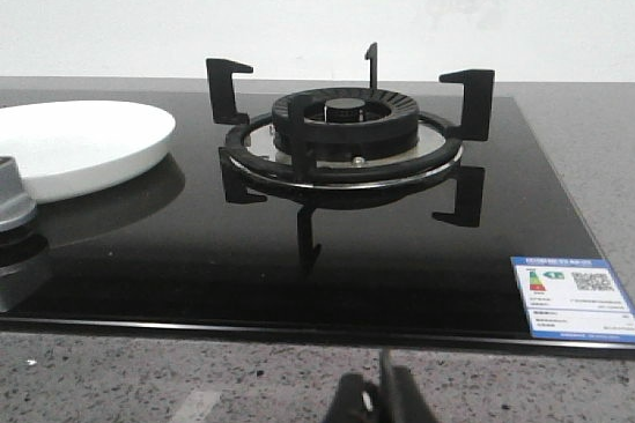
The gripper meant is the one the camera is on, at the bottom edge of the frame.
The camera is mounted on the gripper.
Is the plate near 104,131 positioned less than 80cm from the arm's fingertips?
yes
